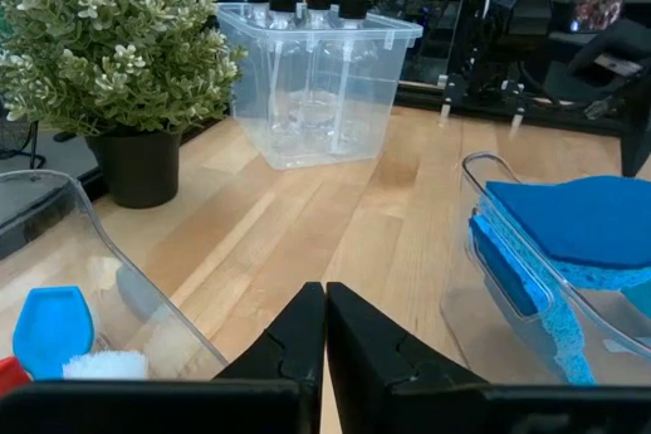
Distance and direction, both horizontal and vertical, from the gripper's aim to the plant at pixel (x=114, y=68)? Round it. 5 inches left and 3 inches up
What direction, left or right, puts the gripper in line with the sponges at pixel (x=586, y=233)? Right
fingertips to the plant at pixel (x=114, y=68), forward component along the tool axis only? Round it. ~8 inches
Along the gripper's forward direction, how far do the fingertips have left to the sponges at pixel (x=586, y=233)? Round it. ~3 inches
